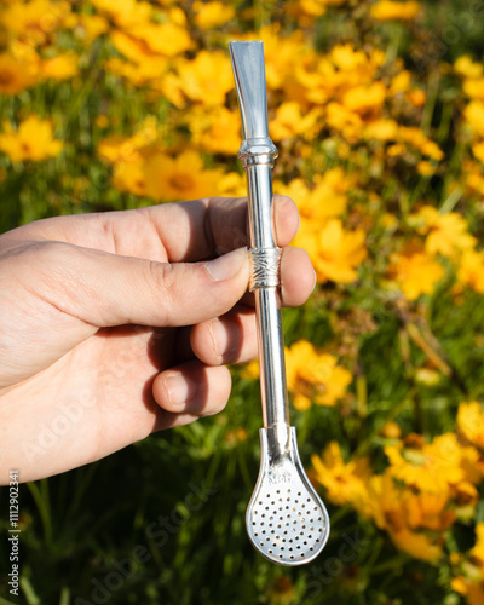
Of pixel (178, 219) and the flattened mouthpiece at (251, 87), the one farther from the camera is pixel (178, 219).
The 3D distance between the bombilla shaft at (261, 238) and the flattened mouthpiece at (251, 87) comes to 0.048 m.
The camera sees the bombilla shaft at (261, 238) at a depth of 0.278 m.
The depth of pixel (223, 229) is 0.336 m.
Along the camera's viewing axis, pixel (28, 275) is 0.283 m out.
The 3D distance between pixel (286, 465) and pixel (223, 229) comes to 0.098 m.
